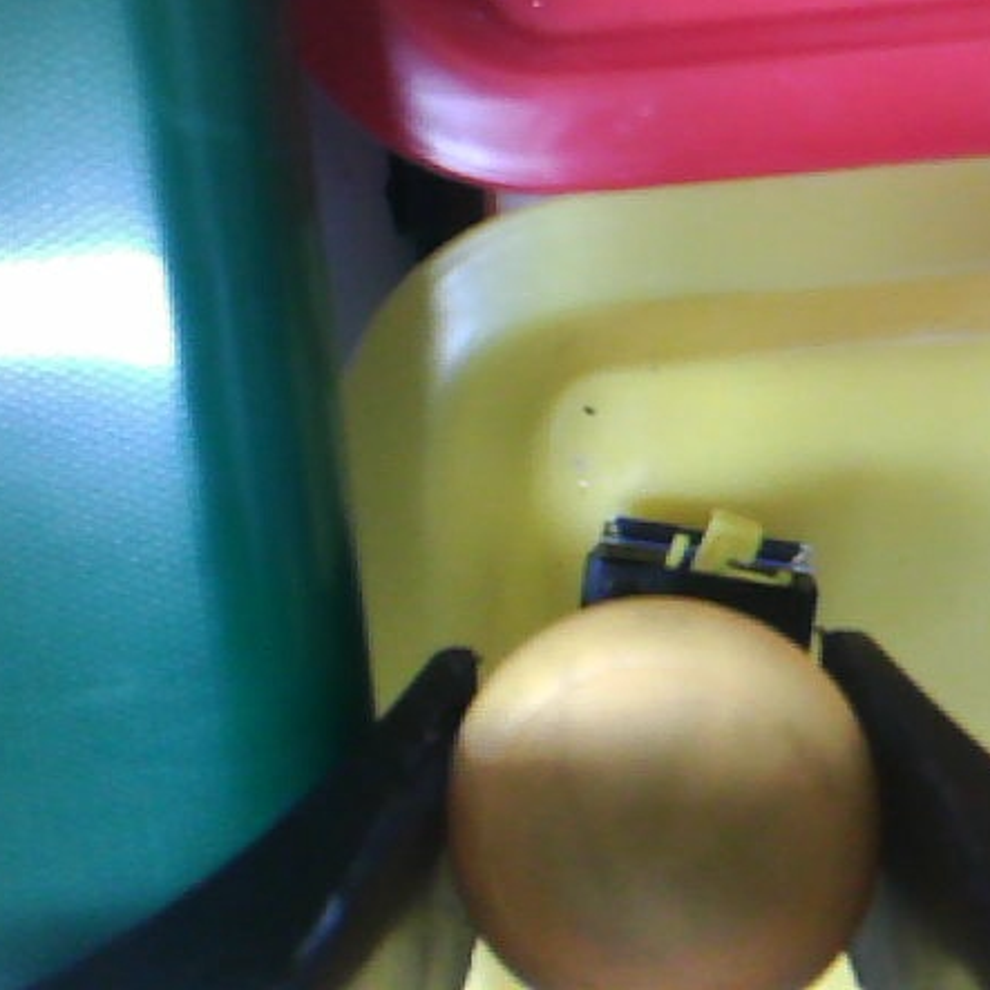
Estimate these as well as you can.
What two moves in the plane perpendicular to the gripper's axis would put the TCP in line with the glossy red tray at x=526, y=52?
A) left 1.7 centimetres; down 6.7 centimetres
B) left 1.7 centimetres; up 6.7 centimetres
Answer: B
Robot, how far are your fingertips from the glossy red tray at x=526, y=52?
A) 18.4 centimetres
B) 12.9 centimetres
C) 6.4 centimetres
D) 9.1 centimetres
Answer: D
